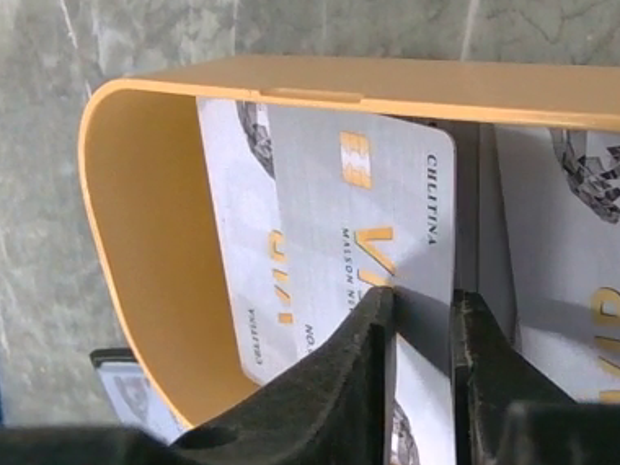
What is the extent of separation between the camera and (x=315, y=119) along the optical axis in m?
0.15

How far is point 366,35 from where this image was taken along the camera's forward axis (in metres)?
0.17

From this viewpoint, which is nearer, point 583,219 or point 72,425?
point 583,219

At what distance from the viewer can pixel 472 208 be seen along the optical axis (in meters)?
0.13

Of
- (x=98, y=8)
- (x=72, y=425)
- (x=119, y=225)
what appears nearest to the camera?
(x=119, y=225)

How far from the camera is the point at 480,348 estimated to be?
0.344ft

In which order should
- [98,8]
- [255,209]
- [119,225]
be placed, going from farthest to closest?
[98,8] → [119,225] → [255,209]

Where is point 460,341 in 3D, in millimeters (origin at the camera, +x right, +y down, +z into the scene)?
(24, 17, 110)

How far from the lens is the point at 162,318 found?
21.6 centimetres

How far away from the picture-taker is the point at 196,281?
21.9 centimetres

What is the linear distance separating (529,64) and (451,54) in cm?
2.2

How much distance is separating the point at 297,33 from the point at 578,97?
0.10 m

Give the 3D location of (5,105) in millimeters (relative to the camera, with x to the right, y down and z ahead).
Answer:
(-127, -55, 334)

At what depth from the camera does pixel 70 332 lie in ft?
1.24

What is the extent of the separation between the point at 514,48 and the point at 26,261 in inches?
12.23

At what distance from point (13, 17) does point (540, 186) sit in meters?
0.24

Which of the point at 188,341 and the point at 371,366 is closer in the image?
the point at 371,366

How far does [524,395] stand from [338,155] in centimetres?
7.3

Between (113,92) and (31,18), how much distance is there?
13.5 cm

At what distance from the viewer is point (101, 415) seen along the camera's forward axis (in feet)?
1.29

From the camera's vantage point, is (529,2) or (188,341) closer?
(529,2)

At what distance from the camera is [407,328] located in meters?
0.15

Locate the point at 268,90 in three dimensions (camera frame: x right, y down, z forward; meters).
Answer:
(-0.007, -0.026, 0.133)
